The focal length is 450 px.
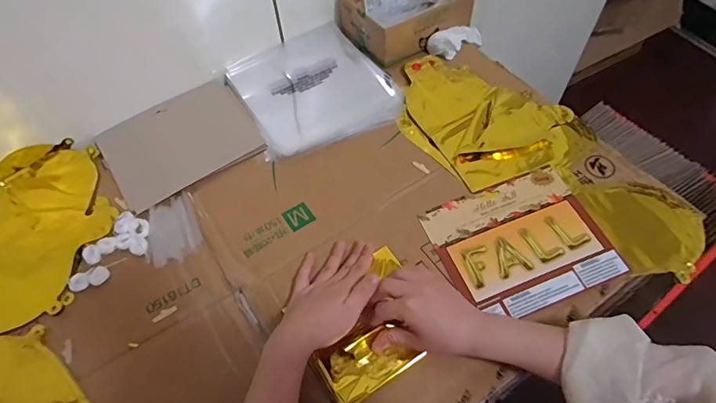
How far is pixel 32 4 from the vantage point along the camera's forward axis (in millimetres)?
556

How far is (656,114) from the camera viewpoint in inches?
67.81

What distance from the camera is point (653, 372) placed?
38.6 centimetres

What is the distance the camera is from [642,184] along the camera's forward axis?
22.97 inches

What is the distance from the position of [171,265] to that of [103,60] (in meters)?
0.333

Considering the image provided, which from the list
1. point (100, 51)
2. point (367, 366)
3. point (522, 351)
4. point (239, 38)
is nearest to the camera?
point (522, 351)

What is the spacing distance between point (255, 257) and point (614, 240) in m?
0.436

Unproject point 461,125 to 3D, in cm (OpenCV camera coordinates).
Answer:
(14.7, -10.8, 63.7)

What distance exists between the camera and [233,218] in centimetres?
57.0

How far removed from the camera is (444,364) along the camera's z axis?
46.7 cm

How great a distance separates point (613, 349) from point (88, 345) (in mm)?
528

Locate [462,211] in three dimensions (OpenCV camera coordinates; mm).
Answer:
(132, 12, 563)

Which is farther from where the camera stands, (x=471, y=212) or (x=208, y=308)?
(x=471, y=212)

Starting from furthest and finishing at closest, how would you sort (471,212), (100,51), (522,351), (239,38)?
(239,38) > (100,51) > (471,212) > (522,351)

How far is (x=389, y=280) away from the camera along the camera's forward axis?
1.554ft

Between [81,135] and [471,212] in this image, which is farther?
[81,135]

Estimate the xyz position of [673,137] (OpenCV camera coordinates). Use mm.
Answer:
(1270, -257, 1794)

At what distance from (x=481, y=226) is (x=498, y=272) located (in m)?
0.061

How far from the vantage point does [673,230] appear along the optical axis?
0.548m

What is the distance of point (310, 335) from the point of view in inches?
16.55

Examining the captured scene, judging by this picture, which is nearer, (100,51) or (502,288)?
(502,288)

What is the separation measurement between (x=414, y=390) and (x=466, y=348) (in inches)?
2.86

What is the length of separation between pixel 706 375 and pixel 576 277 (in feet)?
0.517
